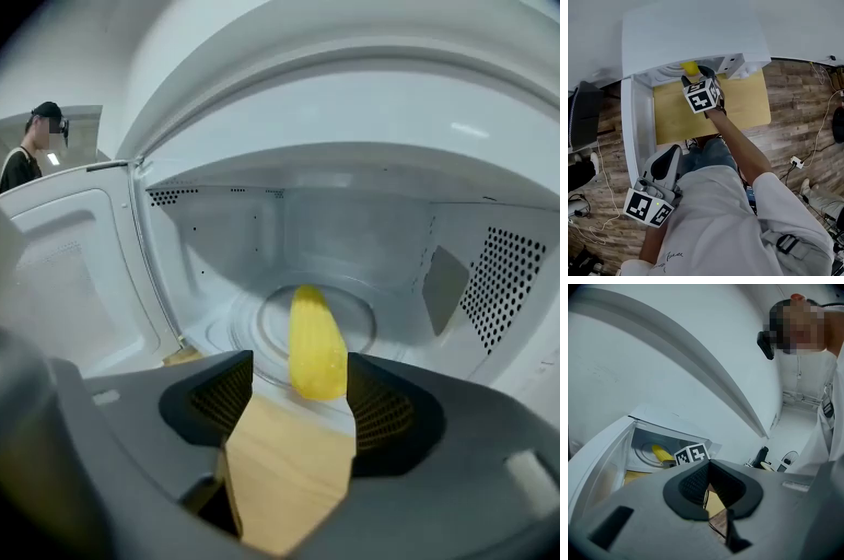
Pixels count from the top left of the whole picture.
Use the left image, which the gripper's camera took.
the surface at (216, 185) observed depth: 0.198m
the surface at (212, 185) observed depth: 0.193m
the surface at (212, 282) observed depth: 0.258m
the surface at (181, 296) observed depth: 0.204m
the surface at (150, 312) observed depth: 0.178m
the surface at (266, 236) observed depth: 0.347m
